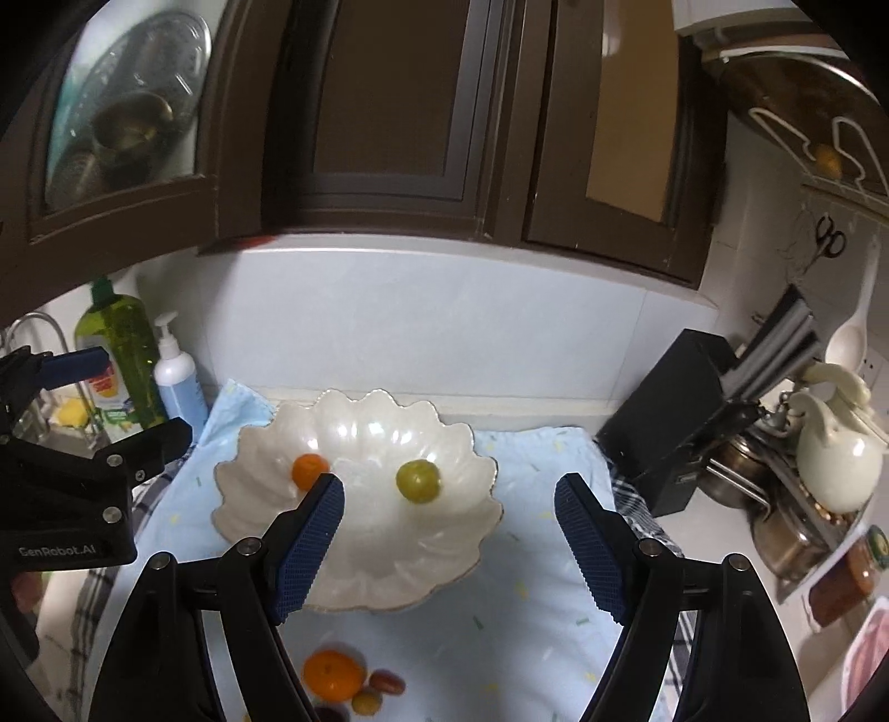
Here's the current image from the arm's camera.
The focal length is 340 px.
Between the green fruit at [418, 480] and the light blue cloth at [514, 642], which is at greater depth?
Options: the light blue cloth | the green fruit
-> the green fruit
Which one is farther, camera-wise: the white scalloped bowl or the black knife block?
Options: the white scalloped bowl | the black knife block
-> the black knife block
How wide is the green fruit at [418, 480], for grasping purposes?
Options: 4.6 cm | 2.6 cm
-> 4.6 cm
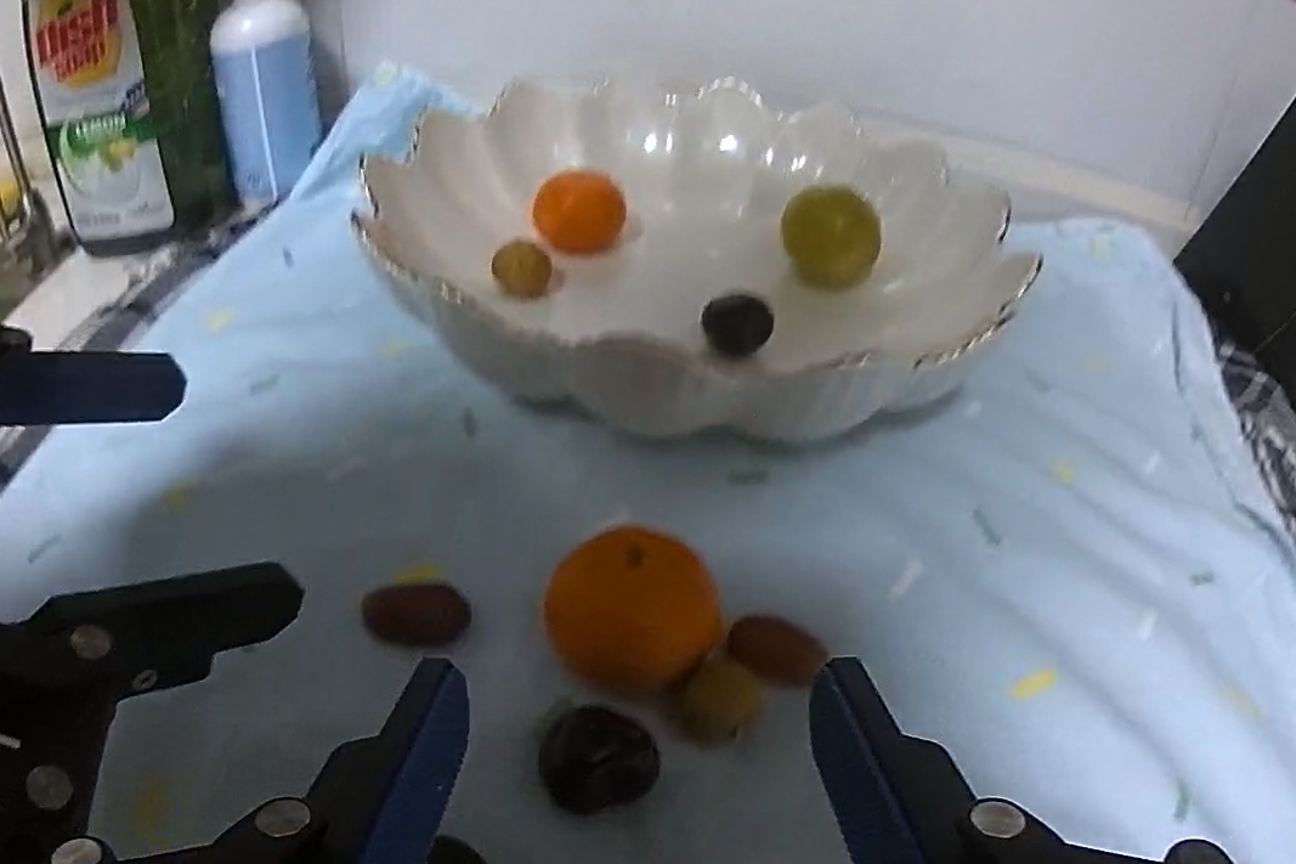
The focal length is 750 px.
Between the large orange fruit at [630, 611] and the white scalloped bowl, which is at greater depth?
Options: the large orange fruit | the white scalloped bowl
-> the white scalloped bowl
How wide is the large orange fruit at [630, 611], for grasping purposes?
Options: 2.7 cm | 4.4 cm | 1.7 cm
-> 4.4 cm
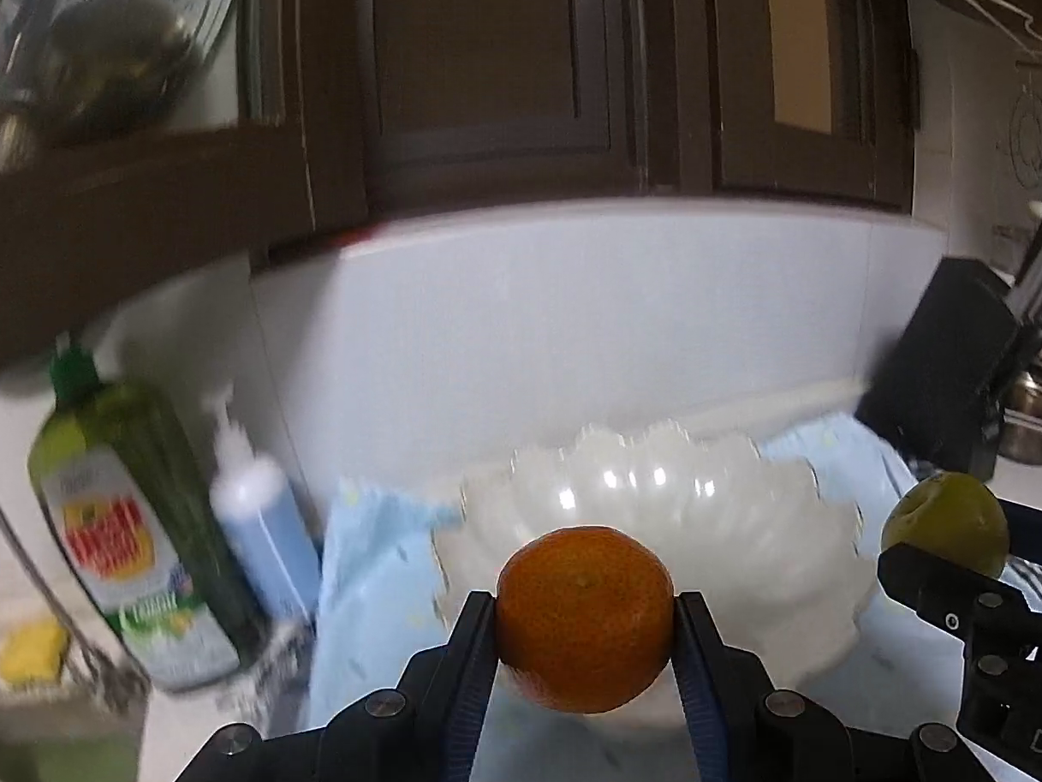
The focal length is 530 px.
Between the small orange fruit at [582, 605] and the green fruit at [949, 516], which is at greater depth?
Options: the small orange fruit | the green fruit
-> the green fruit
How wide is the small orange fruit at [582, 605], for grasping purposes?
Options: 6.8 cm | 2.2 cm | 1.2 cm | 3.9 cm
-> 3.9 cm
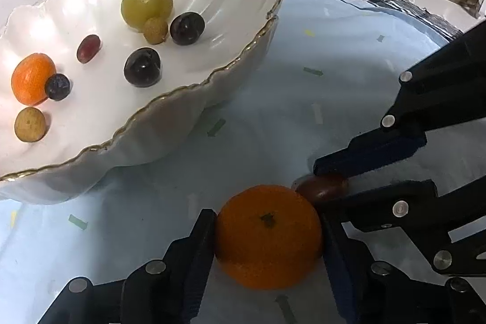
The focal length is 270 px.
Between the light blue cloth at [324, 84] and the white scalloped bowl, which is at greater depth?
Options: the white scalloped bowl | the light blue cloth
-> the light blue cloth
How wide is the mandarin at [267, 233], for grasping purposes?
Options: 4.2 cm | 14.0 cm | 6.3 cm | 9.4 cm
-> 4.2 cm
